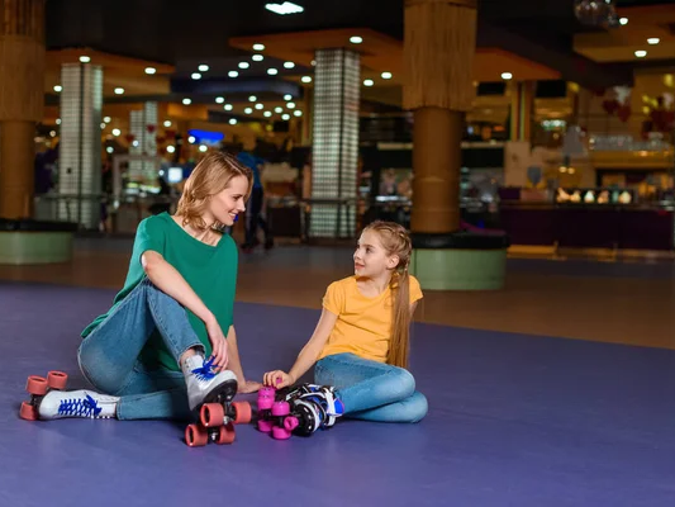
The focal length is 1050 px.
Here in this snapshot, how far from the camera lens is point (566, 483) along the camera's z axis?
8.85 feet

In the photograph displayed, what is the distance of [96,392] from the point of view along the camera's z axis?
3.48 m

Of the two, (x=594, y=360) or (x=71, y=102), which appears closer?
(x=594, y=360)

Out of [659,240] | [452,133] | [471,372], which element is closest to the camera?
[471,372]

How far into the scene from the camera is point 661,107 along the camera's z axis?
22.1m

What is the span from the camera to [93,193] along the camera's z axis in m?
21.6

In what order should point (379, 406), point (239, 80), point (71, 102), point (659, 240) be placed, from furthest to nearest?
point (239, 80), point (71, 102), point (659, 240), point (379, 406)

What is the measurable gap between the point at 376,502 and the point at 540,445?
858 millimetres

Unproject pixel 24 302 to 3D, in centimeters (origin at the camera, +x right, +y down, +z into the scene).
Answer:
(-213, 33, 711)

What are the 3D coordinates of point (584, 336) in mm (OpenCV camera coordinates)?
(1417, 476, 6023)

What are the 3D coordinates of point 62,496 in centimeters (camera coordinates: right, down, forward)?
(-63, 56, 241)

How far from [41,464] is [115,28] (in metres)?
15.4

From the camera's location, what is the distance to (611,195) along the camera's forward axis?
18351 mm

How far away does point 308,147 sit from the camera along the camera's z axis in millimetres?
24449

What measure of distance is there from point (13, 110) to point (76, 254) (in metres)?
3.02

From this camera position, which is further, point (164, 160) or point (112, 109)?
point (112, 109)

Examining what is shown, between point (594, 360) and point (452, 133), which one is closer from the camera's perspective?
point (594, 360)

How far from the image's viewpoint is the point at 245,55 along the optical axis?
20.1 metres

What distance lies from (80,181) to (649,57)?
39.0ft

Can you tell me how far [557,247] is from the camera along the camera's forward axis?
18.8m

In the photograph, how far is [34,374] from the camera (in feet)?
13.6

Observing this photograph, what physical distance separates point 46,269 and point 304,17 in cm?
730

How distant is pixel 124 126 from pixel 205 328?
34.0 meters
